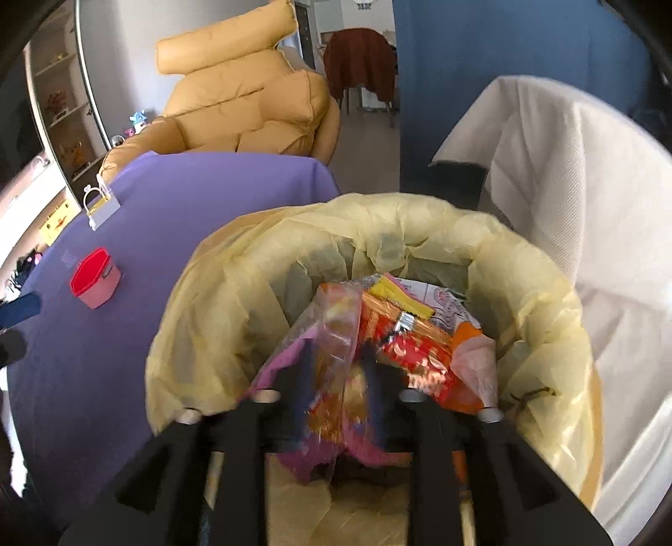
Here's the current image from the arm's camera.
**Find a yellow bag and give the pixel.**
(546, 303)

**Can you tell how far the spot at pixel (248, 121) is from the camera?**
30.0in

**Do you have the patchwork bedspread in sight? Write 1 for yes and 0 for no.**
0

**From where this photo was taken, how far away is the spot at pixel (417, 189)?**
19.0in

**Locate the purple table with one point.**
(189, 201)

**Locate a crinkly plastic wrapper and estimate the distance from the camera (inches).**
(336, 336), 4.6in

